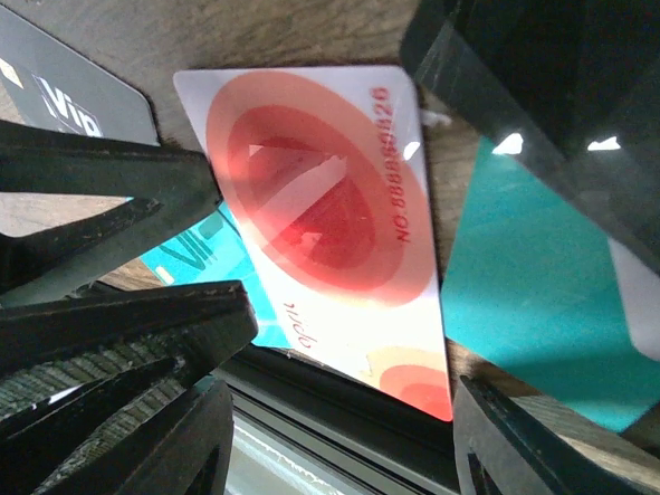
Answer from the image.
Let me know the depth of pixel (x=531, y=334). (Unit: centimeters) 7.2 centimeters
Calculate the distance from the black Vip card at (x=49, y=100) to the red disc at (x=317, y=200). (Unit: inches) 4.3 inches
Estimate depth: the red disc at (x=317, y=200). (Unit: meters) 0.085 meters
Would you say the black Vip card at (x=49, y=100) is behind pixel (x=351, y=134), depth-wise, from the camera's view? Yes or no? Yes
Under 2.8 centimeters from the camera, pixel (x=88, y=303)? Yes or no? No
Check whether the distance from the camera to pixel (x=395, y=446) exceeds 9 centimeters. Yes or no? Yes
